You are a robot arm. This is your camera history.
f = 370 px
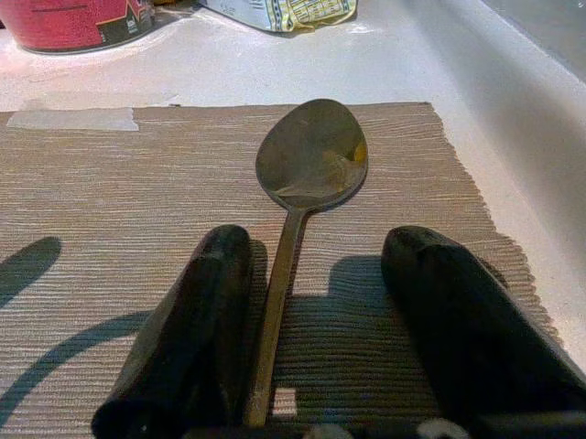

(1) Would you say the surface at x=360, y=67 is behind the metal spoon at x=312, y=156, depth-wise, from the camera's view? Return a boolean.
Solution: true
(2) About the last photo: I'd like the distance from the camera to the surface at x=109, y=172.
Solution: 5.9 inches
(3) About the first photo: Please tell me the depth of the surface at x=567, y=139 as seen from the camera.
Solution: 4.4 inches
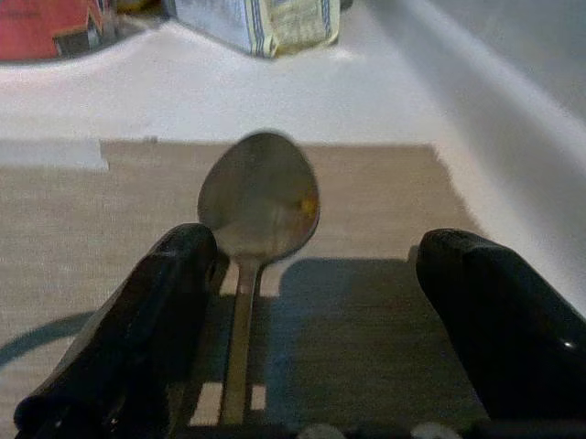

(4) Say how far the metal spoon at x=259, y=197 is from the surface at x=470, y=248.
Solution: 2.7 inches
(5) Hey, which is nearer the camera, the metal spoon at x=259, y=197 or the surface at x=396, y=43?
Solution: the metal spoon at x=259, y=197
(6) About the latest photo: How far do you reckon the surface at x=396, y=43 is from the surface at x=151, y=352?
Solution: 9.7 inches
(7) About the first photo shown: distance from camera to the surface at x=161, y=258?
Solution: 4.5 inches
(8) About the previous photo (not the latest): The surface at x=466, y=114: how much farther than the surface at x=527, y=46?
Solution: 0.8 inches
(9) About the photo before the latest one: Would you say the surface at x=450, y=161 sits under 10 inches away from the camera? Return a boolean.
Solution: true
